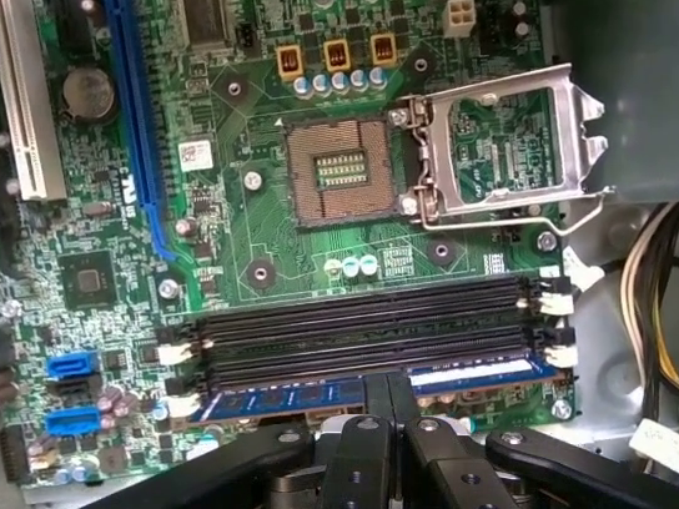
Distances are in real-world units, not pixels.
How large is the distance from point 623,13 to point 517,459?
0.14m

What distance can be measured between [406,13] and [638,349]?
173 millimetres

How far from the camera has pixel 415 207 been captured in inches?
7.83

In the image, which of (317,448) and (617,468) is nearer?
(617,468)

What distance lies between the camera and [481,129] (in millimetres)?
197

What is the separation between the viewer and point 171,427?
0.21 metres

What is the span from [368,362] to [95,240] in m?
0.12

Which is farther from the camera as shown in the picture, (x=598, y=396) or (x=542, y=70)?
(x=598, y=396)

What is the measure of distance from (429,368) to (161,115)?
0.15 m

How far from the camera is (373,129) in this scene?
0.20 metres

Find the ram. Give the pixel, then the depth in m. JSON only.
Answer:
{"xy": [325, 396], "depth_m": 0.189}

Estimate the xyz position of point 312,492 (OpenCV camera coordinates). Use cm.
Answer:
(-0.6, 5.2, 10.7)

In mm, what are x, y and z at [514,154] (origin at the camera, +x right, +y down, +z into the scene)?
(71, -41, 198)

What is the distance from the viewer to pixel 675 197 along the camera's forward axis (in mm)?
140

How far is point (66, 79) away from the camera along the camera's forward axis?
0.640ft

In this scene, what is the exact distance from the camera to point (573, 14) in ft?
0.61

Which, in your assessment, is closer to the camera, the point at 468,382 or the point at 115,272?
the point at 468,382

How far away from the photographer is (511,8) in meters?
0.19

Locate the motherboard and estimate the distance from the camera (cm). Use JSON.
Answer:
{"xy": [277, 255], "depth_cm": 20.4}
